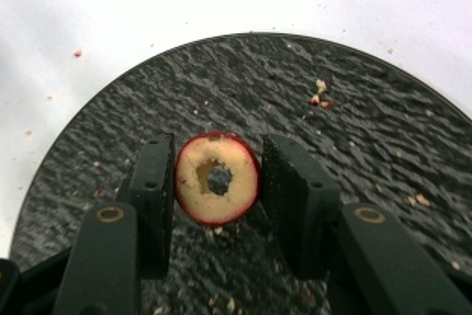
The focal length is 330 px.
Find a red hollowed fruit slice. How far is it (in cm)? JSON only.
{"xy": [218, 167], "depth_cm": 8.4}
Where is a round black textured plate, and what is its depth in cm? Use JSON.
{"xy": [406, 153], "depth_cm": 13.1}
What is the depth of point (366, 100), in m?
0.138
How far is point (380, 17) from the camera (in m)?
0.166
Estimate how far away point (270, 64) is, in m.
0.151
